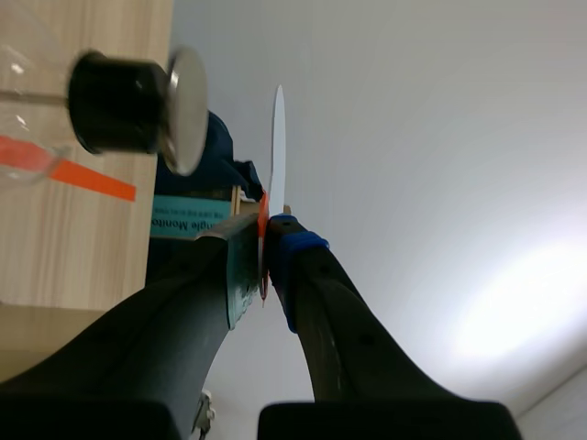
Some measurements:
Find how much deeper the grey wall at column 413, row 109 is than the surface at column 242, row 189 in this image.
37.9 centimeters
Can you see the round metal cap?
yes
